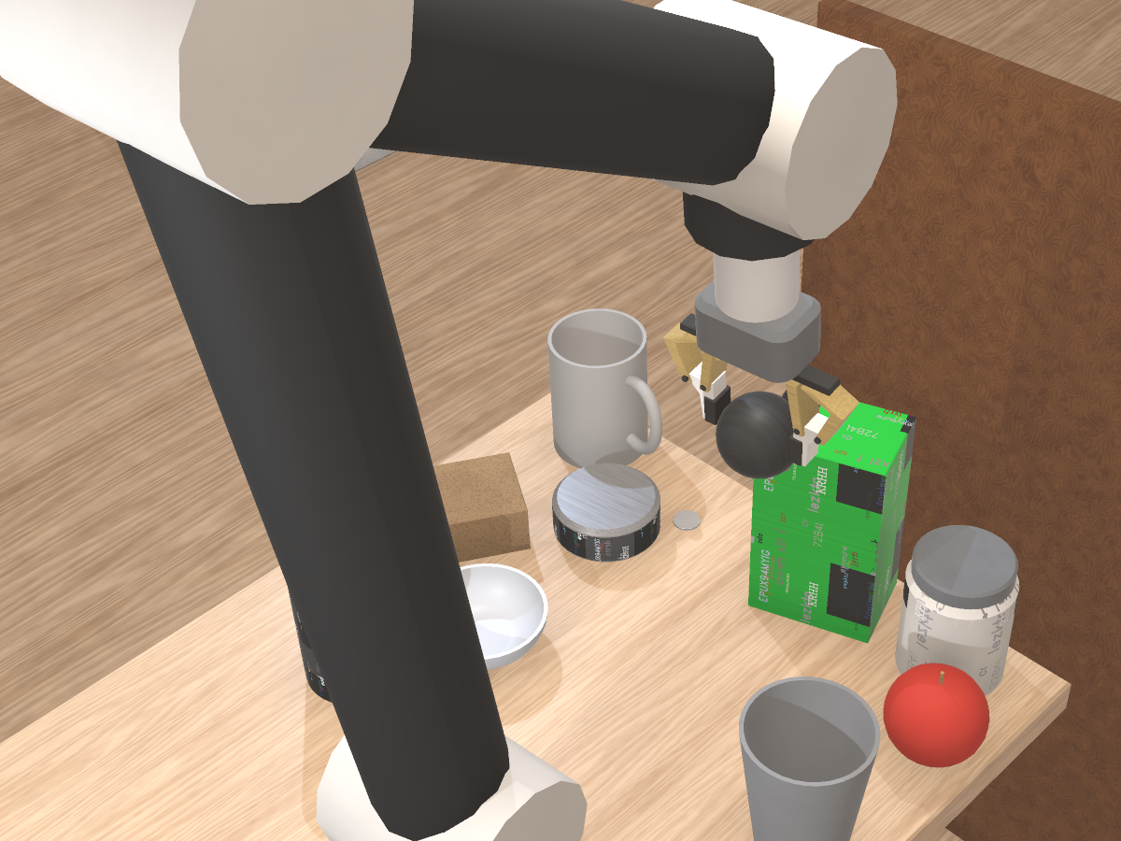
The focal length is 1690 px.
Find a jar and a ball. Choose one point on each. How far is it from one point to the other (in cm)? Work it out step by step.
Jar: at (958, 604), depth ≈ 112.5 cm
Ball: at (756, 434), depth ≈ 106.4 cm
Offset in the image plane ≈ 18.2 cm
Depth offset = 112.5 − 106.4 = 6.1 cm
Distance = √(offset in the image plane² + depth offset²) = √(18.2² + 6.1²) = 19.2 cm
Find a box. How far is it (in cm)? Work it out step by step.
Position in the image: (834, 526)
Edges: (752, 509), (902, 527)
Apparent size = √((902 − 752)² + (527 − 509)²) = 151 px
True size ≈ 11.0 cm
Depth = focal length × true size / apparent size = 1690 × 11.0 / 151 = 123.1 cm
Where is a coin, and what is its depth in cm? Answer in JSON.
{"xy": [687, 520], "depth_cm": 134.1}
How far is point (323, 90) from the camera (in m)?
0.582
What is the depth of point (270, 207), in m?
0.615
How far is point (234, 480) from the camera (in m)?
2.522
